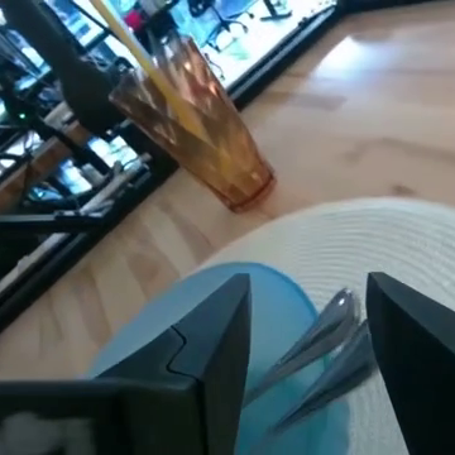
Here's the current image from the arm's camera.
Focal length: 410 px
[request] Which way must the metal spoon at (333, 329) move to be centred horizontally in the photo, right or left?
[reply] Left
[request] Would the gripper's fingertips need to travel more than 60 millimeters in a straight line to reach the blue bowl at (285, 314)? Answer yes or no.
[reply] Yes
